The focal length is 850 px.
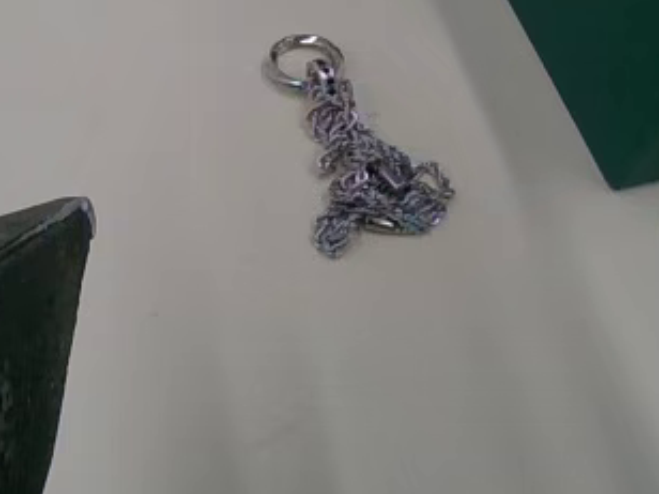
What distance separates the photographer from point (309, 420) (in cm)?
18.6

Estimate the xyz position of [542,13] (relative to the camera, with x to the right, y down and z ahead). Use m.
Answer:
(0.057, -0.062, 0.219)

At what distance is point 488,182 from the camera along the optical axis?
0.215 m

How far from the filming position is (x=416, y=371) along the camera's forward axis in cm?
19.4

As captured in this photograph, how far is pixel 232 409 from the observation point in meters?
0.186

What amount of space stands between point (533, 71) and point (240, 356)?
111 millimetres

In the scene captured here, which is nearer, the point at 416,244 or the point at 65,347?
the point at 65,347

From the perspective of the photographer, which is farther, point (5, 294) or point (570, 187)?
point (570, 187)

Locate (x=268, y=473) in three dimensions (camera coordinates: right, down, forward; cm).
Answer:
(-1.3, 4.6, 18.0)

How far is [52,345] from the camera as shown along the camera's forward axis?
89mm

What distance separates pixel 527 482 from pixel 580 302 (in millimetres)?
46

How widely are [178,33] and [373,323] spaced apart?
9.6 centimetres

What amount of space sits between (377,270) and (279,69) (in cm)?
6.0

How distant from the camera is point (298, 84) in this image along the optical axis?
0.217 metres

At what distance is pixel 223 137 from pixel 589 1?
0.097 m

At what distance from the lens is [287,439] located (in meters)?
0.183

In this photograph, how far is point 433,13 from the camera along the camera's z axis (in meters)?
0.233

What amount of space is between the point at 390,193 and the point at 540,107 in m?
0.052

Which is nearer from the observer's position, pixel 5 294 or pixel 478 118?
pixel 5 294

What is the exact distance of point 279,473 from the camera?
0.180 m

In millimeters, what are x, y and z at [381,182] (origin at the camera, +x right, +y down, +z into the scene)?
(13, -16, 206)
